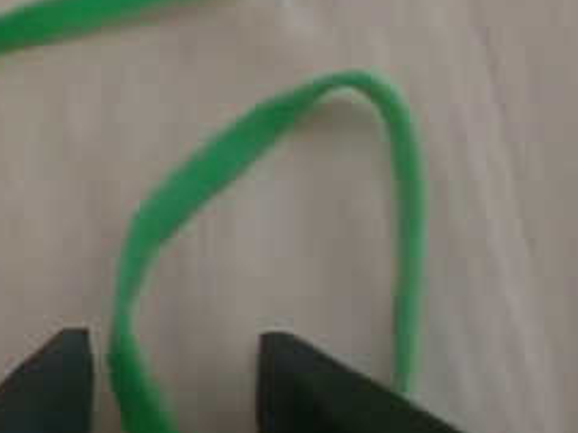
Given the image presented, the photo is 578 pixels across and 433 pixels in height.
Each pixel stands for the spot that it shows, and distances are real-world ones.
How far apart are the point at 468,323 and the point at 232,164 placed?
0.038m

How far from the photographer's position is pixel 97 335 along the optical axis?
0.105 metres

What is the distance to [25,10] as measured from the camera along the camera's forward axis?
0.389 ft

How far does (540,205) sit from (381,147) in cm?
2.2

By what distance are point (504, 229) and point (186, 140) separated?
45 mm

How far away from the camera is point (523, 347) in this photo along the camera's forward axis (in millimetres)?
111

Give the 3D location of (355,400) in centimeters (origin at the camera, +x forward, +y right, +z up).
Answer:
(8.8, 0.7, -2.0)

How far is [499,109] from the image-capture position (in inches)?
4.77

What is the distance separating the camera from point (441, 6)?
0.126 metres

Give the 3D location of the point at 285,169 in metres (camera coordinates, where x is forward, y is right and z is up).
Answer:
(0.115, -0.001, 0.007)

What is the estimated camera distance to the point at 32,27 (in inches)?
4.65

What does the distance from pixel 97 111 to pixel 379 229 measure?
1.73 inches

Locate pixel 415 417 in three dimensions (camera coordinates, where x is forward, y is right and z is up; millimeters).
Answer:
(85, 12, -21)

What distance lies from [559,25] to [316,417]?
73mm

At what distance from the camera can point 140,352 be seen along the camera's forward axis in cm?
10.5

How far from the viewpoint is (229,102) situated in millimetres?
117

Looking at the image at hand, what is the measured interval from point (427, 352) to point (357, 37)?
0.047 meters

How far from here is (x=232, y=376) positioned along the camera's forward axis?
105 millimetres
